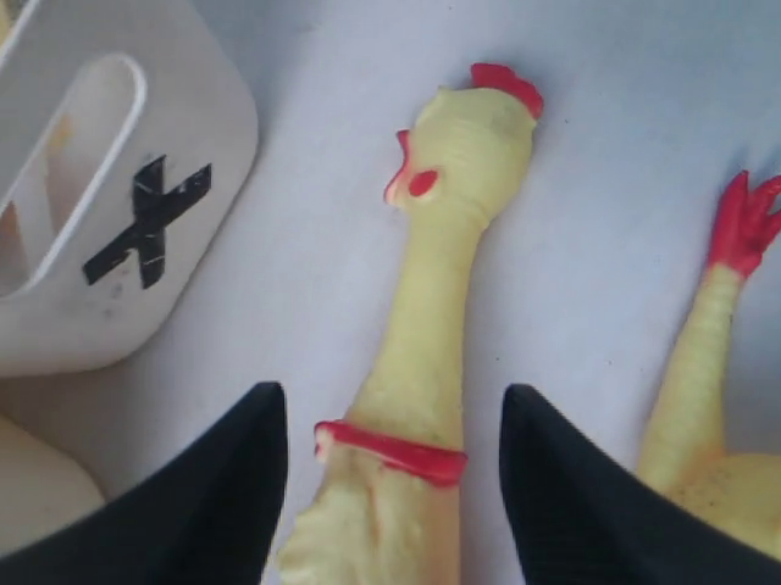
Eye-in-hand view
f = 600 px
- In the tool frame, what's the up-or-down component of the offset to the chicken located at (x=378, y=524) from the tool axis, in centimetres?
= down 5.3
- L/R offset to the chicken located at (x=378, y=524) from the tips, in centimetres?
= left 0.4
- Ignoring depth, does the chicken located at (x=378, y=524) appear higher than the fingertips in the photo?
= no
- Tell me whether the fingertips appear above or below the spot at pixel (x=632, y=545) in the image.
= above
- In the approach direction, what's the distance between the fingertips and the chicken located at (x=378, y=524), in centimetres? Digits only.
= 2.9
